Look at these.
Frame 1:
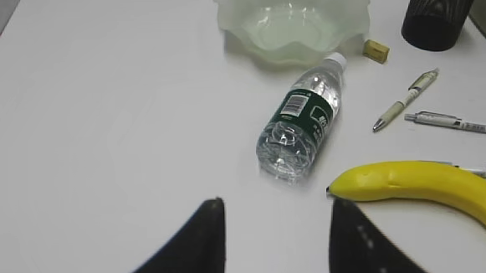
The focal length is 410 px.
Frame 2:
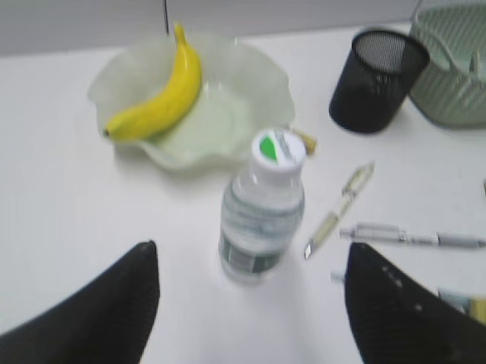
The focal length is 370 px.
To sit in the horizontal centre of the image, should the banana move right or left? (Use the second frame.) right
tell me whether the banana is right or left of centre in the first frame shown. right
